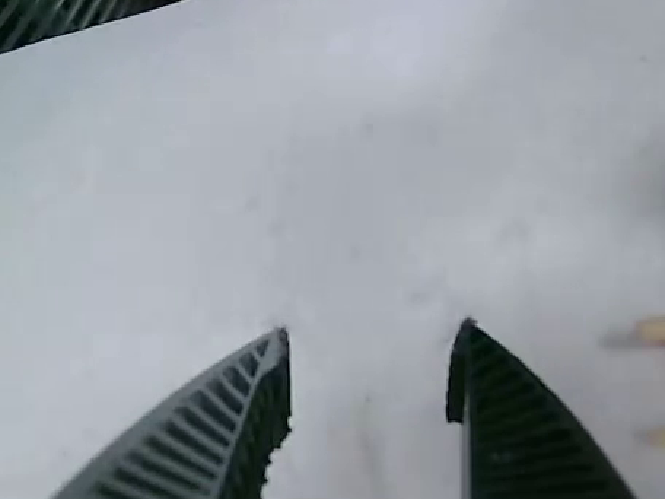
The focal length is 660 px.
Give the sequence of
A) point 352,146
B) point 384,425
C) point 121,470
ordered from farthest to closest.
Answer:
point 352,146 → point 384,425 → point 121,470

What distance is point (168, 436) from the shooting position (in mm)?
99

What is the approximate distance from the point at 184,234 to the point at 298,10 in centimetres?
15.2

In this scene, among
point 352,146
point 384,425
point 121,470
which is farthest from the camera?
point 352,146

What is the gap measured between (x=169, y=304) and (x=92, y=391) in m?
0.043

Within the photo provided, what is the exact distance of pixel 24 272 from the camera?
1.038ft

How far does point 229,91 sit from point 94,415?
0.174 meters

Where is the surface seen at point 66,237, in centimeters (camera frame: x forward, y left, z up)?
(31.9, 12.9, 0.6)

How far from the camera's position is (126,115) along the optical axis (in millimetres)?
365

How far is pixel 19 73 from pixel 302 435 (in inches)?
14.24

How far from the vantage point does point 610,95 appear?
0.242m

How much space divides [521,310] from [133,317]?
15.4 cm

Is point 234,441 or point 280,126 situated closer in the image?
point 234,441

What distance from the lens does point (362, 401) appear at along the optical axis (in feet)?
0.690

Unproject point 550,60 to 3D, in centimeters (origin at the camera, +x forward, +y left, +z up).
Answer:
(26.5, -8.8, 7.6)

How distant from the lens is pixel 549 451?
9.6cm

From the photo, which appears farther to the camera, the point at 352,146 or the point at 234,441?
the point at 352,146

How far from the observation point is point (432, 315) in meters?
0.218

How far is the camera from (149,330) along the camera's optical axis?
263 millimetres

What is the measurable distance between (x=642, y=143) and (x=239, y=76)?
0.203 m

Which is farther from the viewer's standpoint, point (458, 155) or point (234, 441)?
point (458, 155)

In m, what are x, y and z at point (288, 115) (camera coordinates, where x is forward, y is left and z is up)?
(0.310, 0.021, 0.063)

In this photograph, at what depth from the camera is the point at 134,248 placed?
295mm
